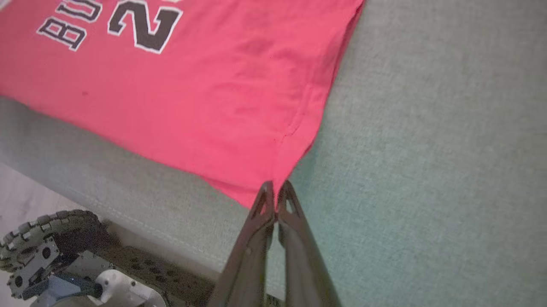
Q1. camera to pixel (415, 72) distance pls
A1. roughly 15.4 centimeters

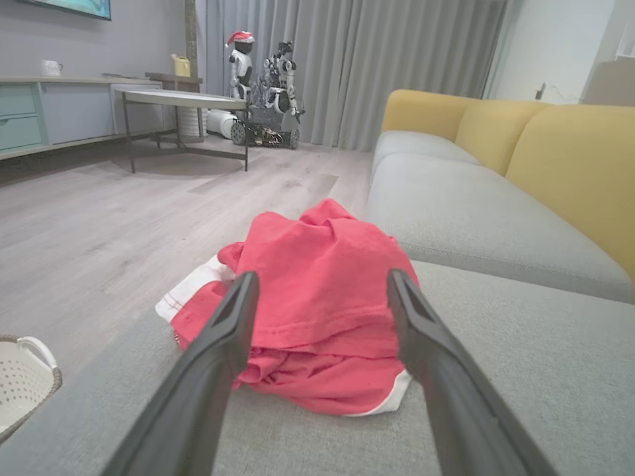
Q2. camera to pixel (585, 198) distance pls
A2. roughly 90.6 centimeters

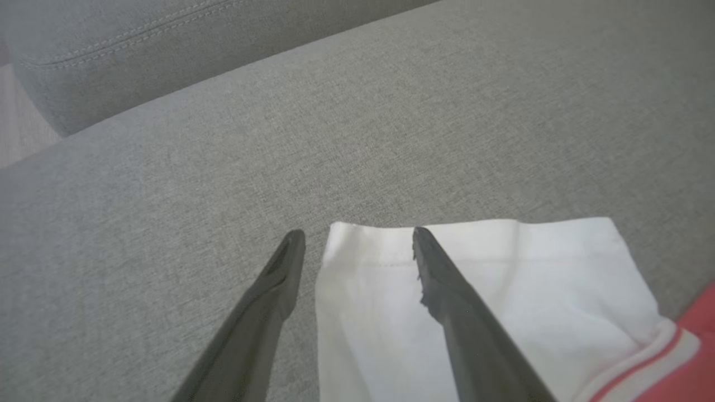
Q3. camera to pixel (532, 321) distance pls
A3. roughly 10.5 centimeters

